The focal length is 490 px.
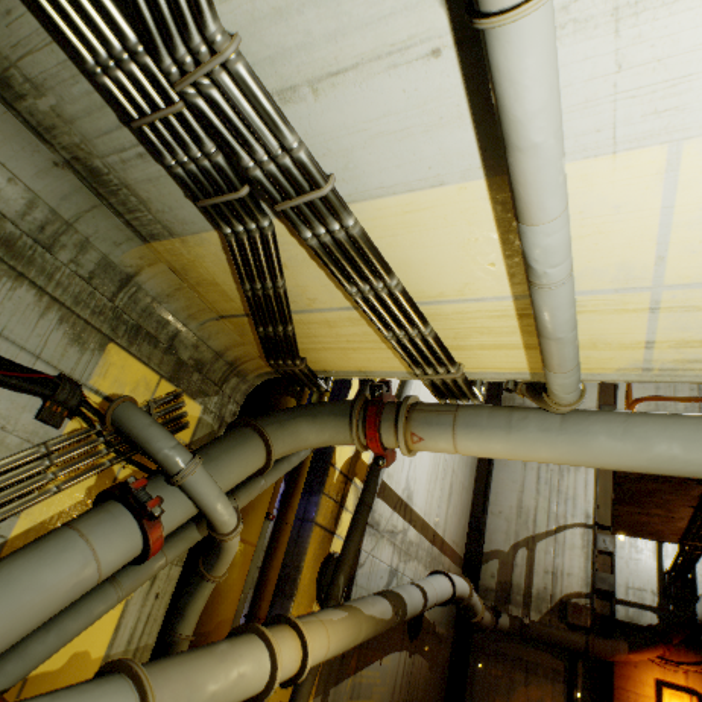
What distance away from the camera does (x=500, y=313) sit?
3713 millimetres

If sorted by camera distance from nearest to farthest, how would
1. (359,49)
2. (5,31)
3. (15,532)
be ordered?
1. (359,49)
2. (5,31)
3. (15,532)

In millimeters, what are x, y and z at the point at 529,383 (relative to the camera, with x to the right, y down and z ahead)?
(1633, 318, 4675)

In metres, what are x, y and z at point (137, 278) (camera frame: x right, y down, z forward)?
(-1.91, -0.64, 4.21)

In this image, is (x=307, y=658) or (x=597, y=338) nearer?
(x=597, y=338)

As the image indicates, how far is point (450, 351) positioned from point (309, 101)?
2.43m

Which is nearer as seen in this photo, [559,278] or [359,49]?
[359,49]

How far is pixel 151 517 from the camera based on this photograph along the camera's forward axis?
337cm

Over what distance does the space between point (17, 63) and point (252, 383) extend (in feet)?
12.0

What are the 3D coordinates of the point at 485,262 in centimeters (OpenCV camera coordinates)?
(85, -56, 328)

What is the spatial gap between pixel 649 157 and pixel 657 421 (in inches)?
94.6

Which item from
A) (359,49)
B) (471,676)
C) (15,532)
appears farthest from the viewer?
(471,676)

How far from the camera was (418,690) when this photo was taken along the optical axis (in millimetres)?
11195

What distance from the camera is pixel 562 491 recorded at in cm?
1509

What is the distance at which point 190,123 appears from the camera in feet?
8.81

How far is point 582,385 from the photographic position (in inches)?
162

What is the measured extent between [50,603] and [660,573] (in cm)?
1492

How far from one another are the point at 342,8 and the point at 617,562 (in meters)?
15.3

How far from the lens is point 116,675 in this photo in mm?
2956

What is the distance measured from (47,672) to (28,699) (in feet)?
4.03

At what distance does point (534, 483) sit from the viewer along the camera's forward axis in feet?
50.9

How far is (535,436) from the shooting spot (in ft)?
14.3

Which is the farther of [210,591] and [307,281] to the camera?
[210,591]
